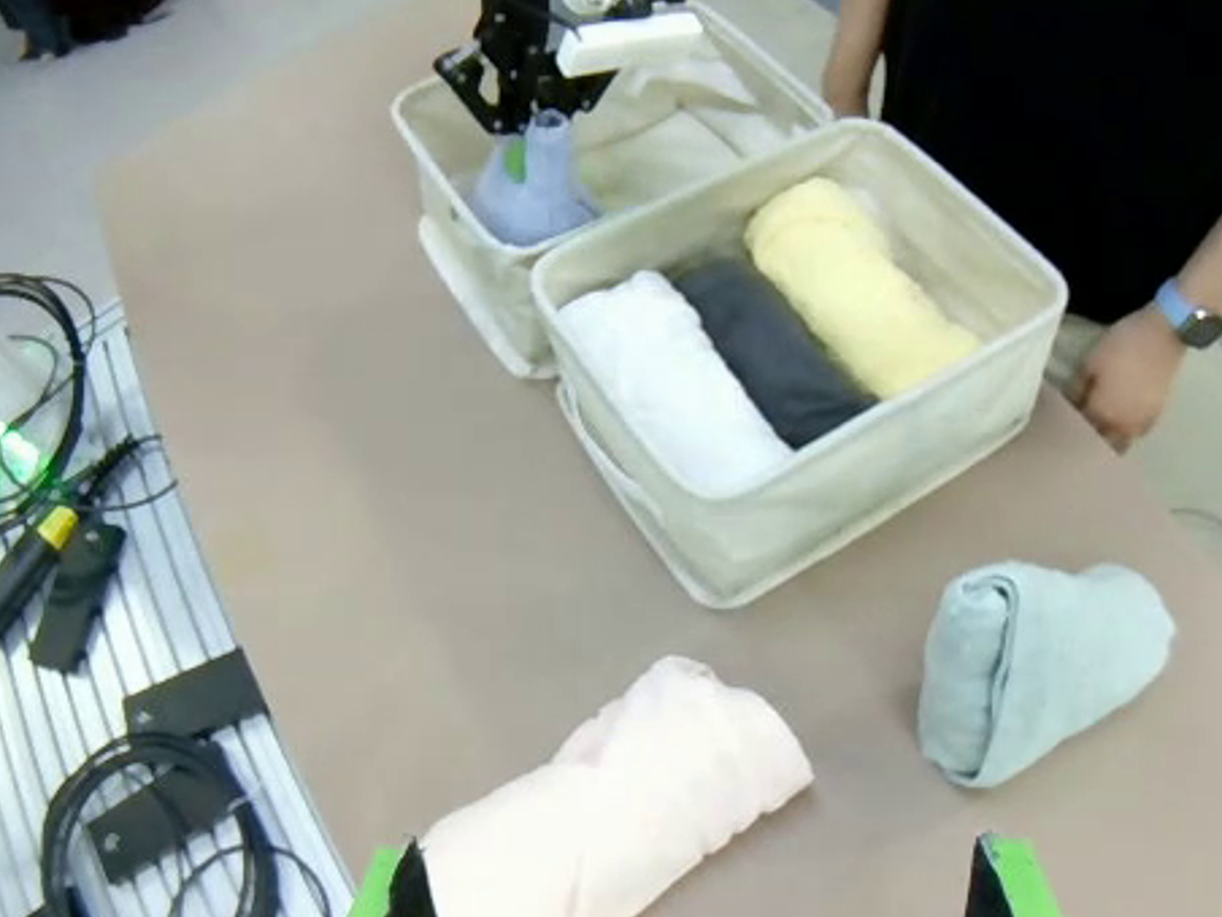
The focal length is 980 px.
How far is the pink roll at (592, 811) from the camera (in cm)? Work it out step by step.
Physical span ≈ 9.4 cm
Endpoints: (554, 759), (656, 899)
Span in the image = sqrt((656 - 554)^2 + (899 - 759)^2) = 173 px
Distance from the camera = focal length * physical span / span in the image = 980 * 9.4 / 173 = 53.2 cm
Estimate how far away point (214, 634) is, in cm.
78.8
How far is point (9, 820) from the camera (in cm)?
71.2
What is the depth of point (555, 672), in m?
0.616
